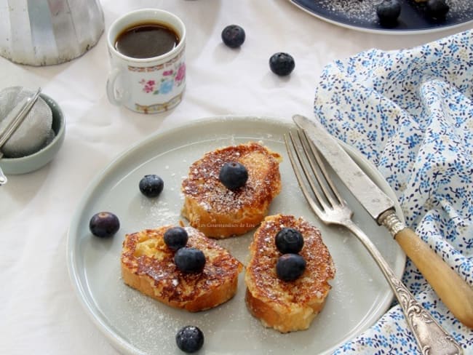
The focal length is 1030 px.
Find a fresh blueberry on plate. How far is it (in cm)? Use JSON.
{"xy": [290, 266], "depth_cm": 60.1}
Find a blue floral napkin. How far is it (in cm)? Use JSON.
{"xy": [412, 159], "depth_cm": 69.2}
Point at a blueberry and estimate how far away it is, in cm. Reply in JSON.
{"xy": [104, 224], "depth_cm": 64.7}
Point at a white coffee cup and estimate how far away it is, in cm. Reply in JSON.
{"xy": [148, 71], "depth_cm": 72.3}
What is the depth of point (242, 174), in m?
0.652
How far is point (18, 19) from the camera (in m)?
0.753
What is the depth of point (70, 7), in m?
0.757
